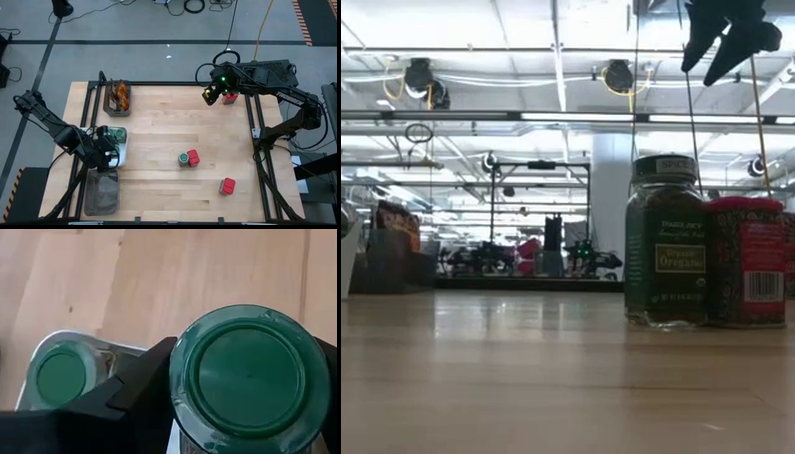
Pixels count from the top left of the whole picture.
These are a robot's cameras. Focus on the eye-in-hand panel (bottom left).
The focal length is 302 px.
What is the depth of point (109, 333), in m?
0.29
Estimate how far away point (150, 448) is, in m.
0.07
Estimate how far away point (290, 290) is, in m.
0.29
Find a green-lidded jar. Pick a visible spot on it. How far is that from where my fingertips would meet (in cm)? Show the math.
Where the fingertips would meet: pixel (238, 354), depth ≈ 11.0 cm
Green-lidded jar: pixel (245, 369), depth ≈ 8.1 cm
Ahead = object depth − fingertip depth = 8.1 − 11.0 = -2.9 cm
Right of the fingertips ≈ -0.1 cm
Down from the fingertips ≈ -0.1 cm
Total distance = √(ahead² + right² + down²) = √((-2.9)² + (-0.1)² + (-0.1)²) = 2.9 cm
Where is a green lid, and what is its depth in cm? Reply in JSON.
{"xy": [190, 402], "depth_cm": 7.8}
